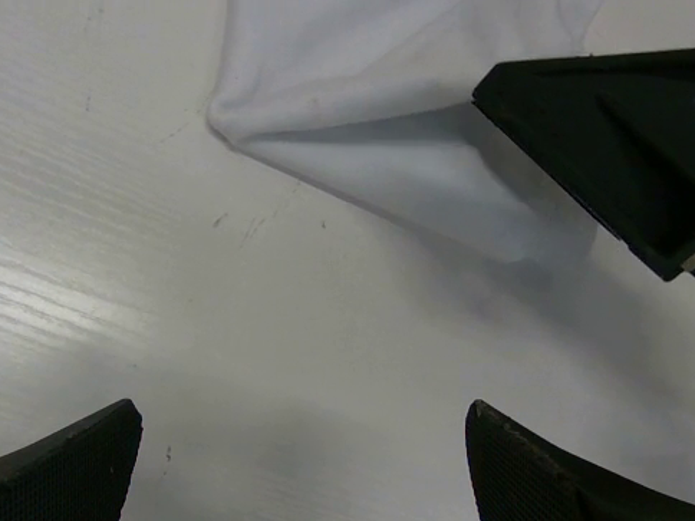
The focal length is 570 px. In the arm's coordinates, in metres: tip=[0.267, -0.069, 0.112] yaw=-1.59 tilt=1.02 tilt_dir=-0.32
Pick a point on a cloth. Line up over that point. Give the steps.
Cloth: pixel (345, 89)
Where the gripper would land: (205, 397)
Gap right in the image ~ 0.054 m
Gap up in the image ~ 0.138 m
Image right, in the arm's axes = (cos(yaw), sin(yaw)) = (cos(-1.59), sin(-1.59)) = (-0.019, -1.000)
Image up, in the arm's axes = (-sin(yaw), cos(yaw)) = (1.000, -0.019)
Move = gap right * image right + gap up * image up = 0.054 * (-0.019, -1.000) + 0.138 * (1.000, -0.019) = (0.137, -0.057) m
Target = tip + move = (0.267, -0.069) + (0.137, -0.057) = (0.404, -0.126) m
Length of the move = sqrt(0.137**2 + (-0.057)**2) = 0.148 m
Lined up before the move (within 0.02 m)? 0.148 >= 0.02, so no
